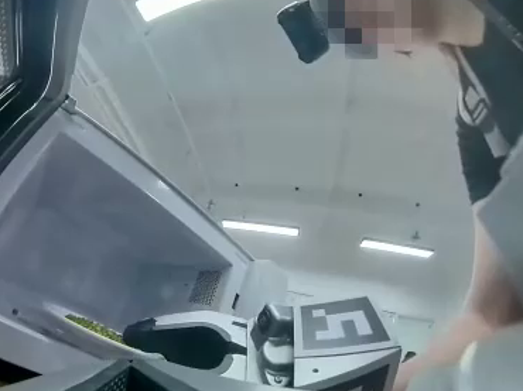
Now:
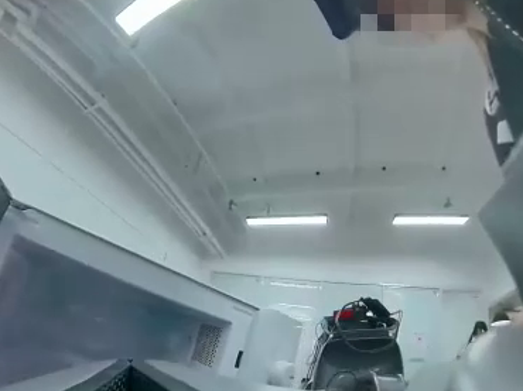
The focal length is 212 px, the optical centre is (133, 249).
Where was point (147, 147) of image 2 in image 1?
[139, 134]
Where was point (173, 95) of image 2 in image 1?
[173, 88]
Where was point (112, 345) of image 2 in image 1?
[100, 298]
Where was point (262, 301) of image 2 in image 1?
hidden
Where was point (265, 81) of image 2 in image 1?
[264, 92]
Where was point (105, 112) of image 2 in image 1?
[105, 91]
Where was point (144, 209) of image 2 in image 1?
hidden
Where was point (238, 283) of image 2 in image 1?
hidden
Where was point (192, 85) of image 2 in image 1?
[194, 83]
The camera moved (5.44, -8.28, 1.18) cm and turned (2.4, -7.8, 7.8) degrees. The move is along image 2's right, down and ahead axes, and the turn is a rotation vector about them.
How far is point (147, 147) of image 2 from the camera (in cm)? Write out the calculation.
Same point in image 1: (139, 134)
Lens distortion: too large to triangulate
Estimated depth ≈ 262.2 cm
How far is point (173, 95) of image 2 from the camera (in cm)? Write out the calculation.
Same point in image 1: (173, 88)
Lens distortion: too large to triangulate
Estimated depth ≈ 239.7 cm
